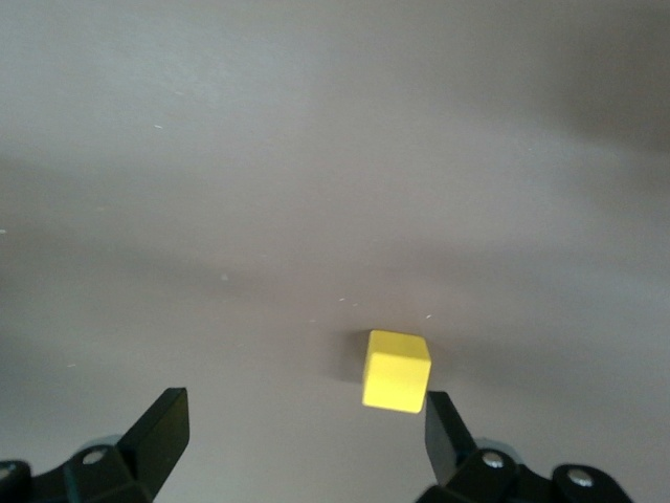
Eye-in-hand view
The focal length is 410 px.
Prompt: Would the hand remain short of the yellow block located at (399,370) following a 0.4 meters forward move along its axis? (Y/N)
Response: N

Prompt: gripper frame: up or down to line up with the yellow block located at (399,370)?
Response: down

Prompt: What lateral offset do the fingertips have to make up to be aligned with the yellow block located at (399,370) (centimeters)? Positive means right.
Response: +6.3

